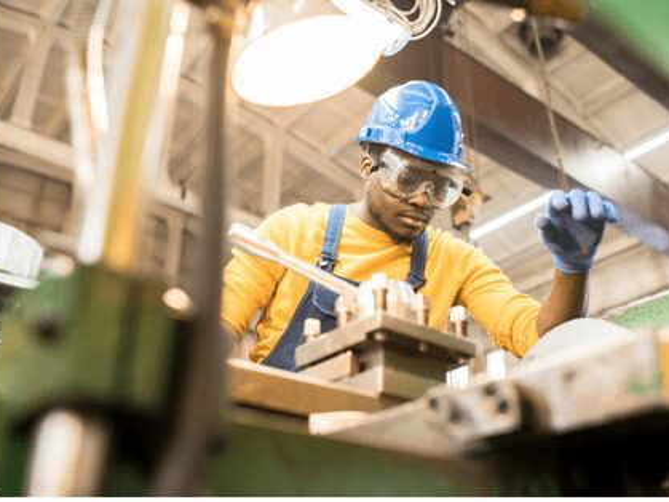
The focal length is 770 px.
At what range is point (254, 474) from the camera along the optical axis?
70cm

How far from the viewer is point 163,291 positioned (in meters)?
0.56

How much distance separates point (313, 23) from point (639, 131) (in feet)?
14.6

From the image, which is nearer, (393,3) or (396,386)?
(396,386)

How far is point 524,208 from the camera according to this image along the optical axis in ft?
14.7

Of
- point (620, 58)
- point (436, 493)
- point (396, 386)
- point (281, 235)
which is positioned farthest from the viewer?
point (620, 58)

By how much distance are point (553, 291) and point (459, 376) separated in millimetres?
518

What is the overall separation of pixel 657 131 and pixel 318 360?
4.21 meters

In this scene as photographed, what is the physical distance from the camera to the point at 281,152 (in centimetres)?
488

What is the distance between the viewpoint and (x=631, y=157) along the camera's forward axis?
456 cm

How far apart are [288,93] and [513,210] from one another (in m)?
3.45

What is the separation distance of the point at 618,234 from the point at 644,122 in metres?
1.24

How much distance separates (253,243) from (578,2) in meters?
1.03

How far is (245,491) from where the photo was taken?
2.28 ft

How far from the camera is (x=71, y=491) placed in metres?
0.51

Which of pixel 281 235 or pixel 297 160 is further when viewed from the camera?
pixel 297 160

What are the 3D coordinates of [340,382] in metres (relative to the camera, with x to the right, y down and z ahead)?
(0.01, 0.18, 1.06)

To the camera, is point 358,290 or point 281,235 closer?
point 358,290

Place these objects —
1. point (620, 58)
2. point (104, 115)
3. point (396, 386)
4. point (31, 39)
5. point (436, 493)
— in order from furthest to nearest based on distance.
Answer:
point (620, 58)
point (31, 39)
point (396, 386)
point (436, 493)
point (104, 115)

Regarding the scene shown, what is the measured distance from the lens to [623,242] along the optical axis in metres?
6.19

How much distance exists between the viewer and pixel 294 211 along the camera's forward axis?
202 cm

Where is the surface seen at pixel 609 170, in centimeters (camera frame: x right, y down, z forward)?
(131, -39, 365)

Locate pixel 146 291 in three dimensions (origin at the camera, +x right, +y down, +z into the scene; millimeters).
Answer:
(-132, 29, 548)
